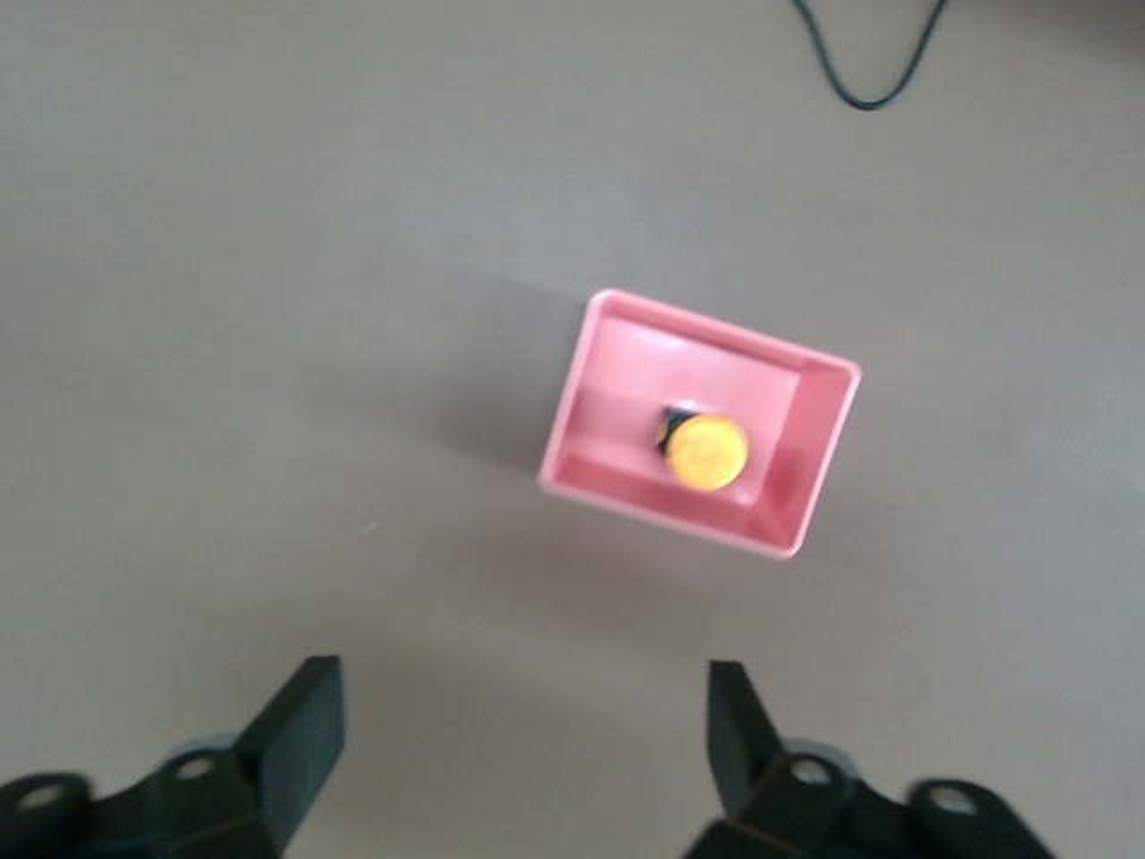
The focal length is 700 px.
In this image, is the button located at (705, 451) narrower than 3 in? yes
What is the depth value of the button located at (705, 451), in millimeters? 349 mm
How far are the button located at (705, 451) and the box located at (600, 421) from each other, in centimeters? 10 cm
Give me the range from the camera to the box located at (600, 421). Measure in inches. 17 in
